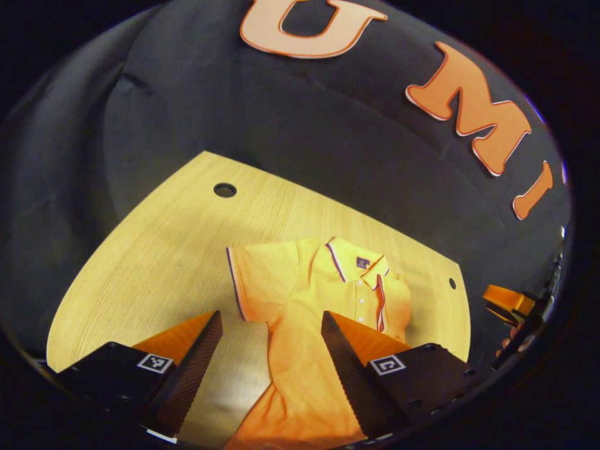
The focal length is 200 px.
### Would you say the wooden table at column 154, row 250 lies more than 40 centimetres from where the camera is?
no

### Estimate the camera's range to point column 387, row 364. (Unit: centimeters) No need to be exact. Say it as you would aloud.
seven centimetres

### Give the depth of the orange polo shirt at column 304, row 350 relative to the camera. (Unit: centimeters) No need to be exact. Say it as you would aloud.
twenty-six centimetres

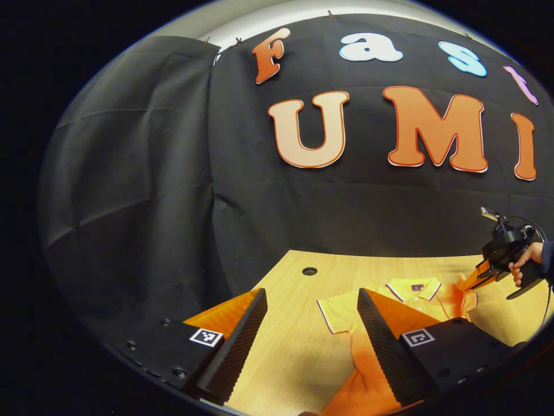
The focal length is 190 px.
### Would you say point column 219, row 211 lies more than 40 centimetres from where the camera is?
yes

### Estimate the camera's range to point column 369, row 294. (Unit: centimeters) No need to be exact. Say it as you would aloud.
twelve centimetres

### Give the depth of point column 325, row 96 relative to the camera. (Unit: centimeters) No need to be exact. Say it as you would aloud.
fifty-two centimetres

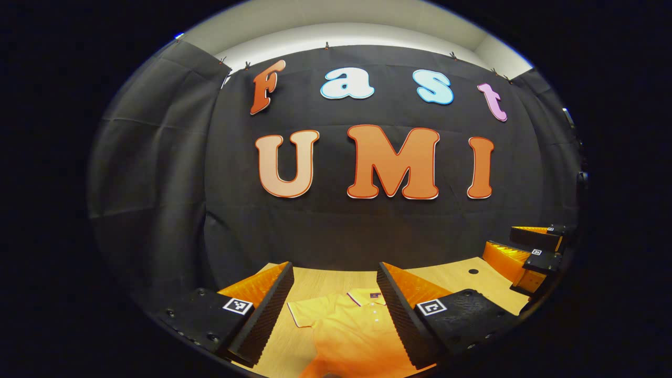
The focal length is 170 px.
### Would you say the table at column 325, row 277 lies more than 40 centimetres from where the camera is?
yes

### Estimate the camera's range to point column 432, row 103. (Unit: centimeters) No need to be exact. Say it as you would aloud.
fifty-six centimetres

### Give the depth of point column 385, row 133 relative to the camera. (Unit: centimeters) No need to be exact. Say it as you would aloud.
sixty centimetres

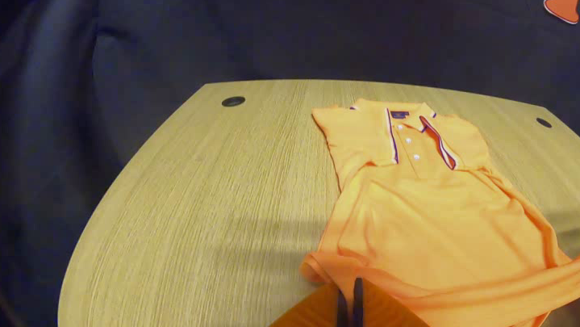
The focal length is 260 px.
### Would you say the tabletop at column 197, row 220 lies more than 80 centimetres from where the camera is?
no

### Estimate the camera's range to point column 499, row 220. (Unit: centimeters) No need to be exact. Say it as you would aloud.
twenty-four centimetres

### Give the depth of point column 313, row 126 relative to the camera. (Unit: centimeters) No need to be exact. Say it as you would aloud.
forty-seven centimetres

